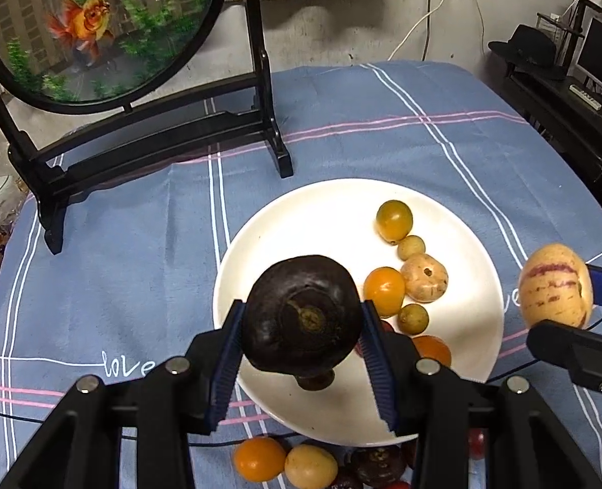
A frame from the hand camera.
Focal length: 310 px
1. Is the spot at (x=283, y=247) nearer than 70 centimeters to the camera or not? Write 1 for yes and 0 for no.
1
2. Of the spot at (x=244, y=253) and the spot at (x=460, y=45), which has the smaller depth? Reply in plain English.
Looking at the spot at (x=244, y=253) and the spot at (x=460, y=45), the camera sits closer to the spot at (x=244, y=253).
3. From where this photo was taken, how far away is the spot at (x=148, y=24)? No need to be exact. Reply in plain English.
Measured from the camera, the spot at (x=148, y=24) is 24 centimeters away.
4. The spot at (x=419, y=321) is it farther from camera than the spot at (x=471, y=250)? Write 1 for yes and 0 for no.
0
